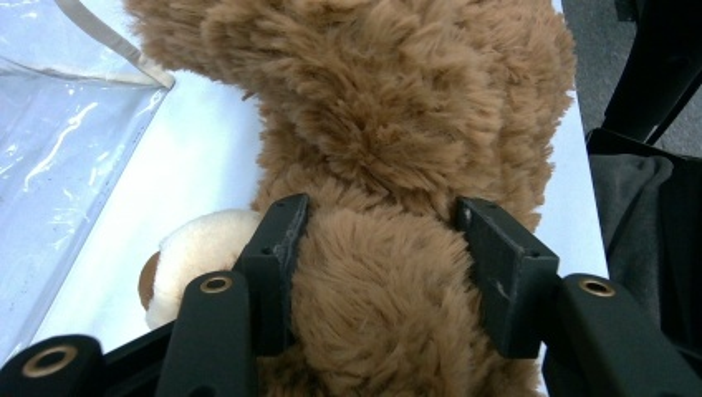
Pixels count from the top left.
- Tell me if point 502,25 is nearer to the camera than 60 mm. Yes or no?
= no
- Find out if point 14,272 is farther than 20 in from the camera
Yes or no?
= no
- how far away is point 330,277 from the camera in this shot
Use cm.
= 8.3
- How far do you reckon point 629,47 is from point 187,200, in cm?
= 129.9
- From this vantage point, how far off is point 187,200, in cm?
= 22.3
